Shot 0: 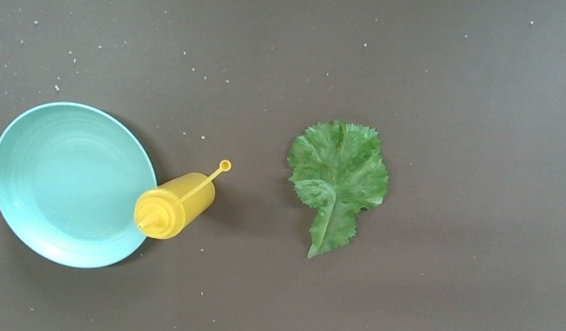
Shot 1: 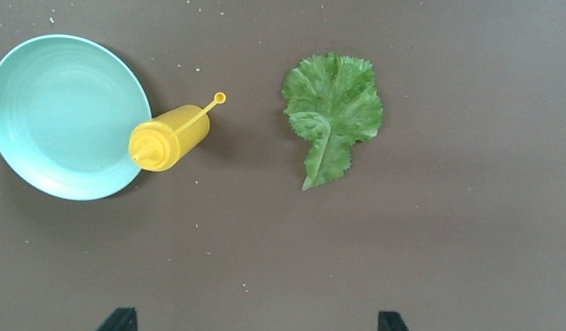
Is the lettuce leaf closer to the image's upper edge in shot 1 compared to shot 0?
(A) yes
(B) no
A
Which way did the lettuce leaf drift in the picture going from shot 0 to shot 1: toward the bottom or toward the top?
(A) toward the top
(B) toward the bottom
A
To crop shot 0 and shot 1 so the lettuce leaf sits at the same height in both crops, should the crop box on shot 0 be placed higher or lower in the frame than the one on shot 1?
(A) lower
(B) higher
A
